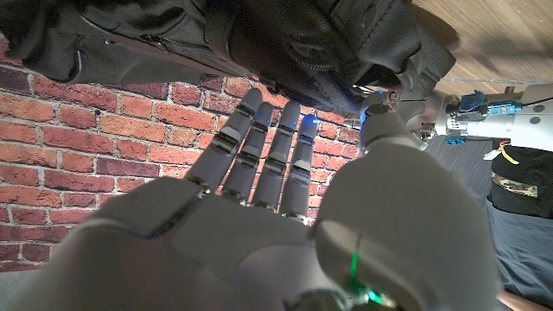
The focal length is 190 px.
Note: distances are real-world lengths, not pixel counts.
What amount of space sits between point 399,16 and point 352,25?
4.0 cm

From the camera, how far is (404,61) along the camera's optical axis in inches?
5.96

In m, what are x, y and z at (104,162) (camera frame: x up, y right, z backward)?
(-0.002, -0.599, -0.654)

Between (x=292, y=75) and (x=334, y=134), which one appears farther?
(x=334, y=134)

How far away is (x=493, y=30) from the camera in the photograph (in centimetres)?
23.2

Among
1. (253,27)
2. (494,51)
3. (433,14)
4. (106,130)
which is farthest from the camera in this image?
(106,130)

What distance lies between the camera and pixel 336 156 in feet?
3.043

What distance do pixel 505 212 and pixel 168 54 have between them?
135.1cm

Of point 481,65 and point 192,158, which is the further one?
point 192,158

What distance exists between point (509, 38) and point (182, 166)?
2.728 ft

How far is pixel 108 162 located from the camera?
2.155 feet

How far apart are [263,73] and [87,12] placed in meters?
0.161

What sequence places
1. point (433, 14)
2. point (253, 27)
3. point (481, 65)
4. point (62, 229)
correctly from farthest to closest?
1. point (62, 229)
2. point (481, 65)
3. point (433, 14)
4. point (253, 27)

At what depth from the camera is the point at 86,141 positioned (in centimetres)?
62.2

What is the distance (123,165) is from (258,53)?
76.7 centimetres

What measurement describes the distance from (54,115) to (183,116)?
0.356 metres

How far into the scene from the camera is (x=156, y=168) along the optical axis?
0.706 metres

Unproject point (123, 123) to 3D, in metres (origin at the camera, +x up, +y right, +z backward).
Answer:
(0.117, -0.517, -0.632)

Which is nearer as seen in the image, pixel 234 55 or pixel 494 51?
pixel 234 55

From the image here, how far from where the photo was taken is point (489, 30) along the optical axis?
23.4 centimetres

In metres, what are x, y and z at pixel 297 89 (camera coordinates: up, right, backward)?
(0.047, 0.012, -0.133)

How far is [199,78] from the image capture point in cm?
44.3

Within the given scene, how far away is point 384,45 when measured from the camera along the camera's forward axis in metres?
0.141
